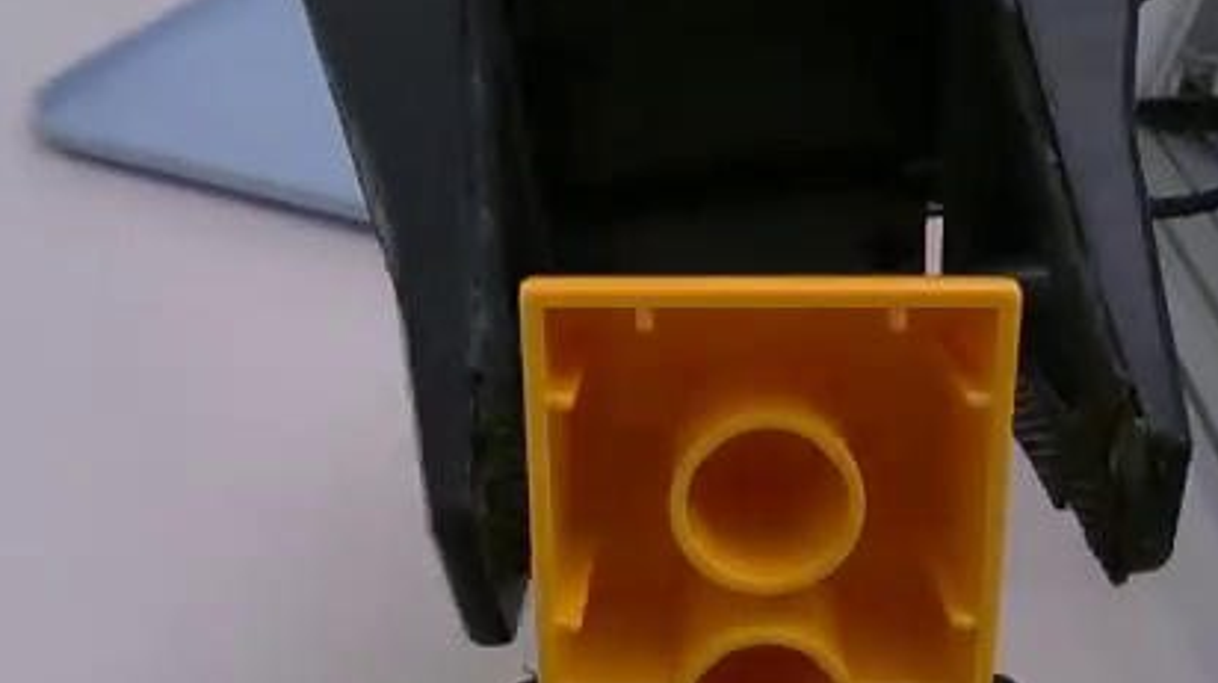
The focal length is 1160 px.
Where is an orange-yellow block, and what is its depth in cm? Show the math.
Pixel: (770, 459)
Endpoints: (542, 653), (991, 653)
Size in pixels = 991 - 542 = 449 px
True size ≈ 3.1 cm
Distance from the camera = focal length · true size / size in pixels = 1160 · 3.1 / 449 = 8.0 cm
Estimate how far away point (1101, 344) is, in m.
0.091
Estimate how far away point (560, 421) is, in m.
0.079
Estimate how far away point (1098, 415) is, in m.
0.093
